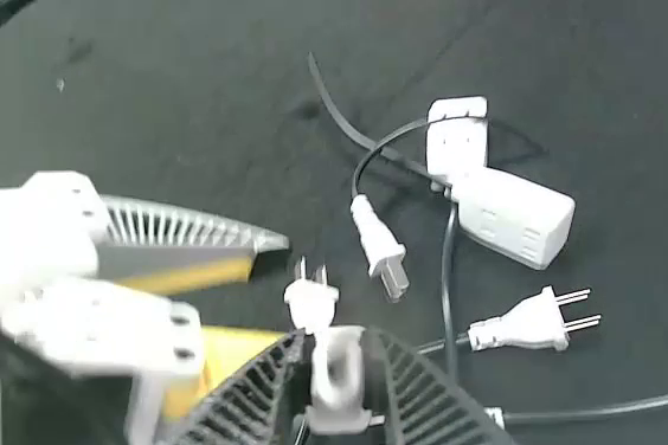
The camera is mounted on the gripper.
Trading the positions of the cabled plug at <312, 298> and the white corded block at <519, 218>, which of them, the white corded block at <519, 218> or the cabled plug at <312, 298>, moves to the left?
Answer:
The white corded block.
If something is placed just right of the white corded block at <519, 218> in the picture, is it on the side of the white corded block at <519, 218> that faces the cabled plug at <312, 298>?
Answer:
No.
